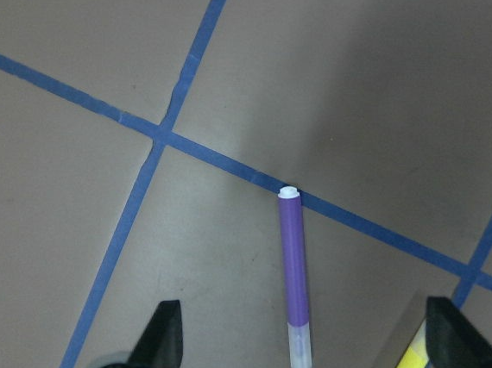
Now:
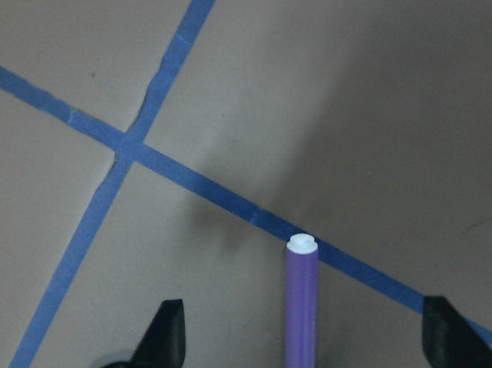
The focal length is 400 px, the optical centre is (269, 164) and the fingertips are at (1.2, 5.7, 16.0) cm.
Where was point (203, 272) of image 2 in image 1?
[220, 221]
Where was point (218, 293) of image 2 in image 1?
[232, 236]
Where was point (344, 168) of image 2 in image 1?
[314, 137]
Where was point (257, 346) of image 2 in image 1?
[263, 274]
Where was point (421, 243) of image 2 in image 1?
[374, 187]
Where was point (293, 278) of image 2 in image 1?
[284, 218]
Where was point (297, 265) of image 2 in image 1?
[286, 208]
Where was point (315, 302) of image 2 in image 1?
[302, 235]
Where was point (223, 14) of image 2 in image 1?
[220, 38]
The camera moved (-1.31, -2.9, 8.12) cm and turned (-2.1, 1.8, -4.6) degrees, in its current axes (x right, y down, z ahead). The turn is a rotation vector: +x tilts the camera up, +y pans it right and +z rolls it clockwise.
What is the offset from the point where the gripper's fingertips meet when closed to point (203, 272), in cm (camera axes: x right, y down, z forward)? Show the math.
Match in image 1: (220, 221)
Lens distortion: small
With the camera's turn undone = (220, 221) rotated by (2.1, -1.8, 4.6) degrees = (204, 202)
Parallax in y = 202 − 272 = -70 px
Pixels from centre = 202 − 164 = 38 px
Depth = (focal length × move down − pixels from centre × move ahead) / parallax = (400 × (-2.9) − 38 × 8.12) / (-70) = (-1160 − 308.56) / (-70) = -1468.56 / (-70) = 21.0 cm
Right of the camera = (x − centre x) × depth / focal length = (203 − 269) × 21.0 / 400 = -3.5 cm
Down from the camera = (y − centre y) × depth / focal length = (272 − 164) × 21.0 / 400 = 5.7 cm
Offset = (right, down, depth) − fingertips = (-3.5, 5.7, 21.0) − (1.2, 5.7, 16.0) = (-4.7, 0.0, 5.0) cm
Would closing now pinch that exact spot? no
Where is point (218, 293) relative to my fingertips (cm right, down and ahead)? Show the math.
Match in image 1: (232, 236)
Lens distortion: small
With the camera's turn undone = (232, 236) rotated by (2.1, -1.8, 4.6) degrees = (214, 218)
Parallax in y = 218 − 293 = -75 px
Pixels from centre = 218 − 164 = 54 px
Depth = (focal length × move down − pixels from centre × move ahead) / parallax = (400 × (-2.9) − 54 × 8.12) / (-75) = (-1160 − 438.48) / (-75) = -1598.48 / (-75) = 21.3 cm
Right of the camera = (x − centre x) × depth / focal length = (218 − 269) × 21.3 / 400 = -2.7 cm
Down from the camera = (y − centre y) × depth / focal length = (293 − 164) × 21.3 / 400 = 6.9 cm
Offset = (right, down, depth) − fingertips = (-2.7, 6.9, 21.3) − (1.2, 5.7, 16.0) = (-3.9, 1.2, 5.3) cm
Would closing now pinch that exact spot? no
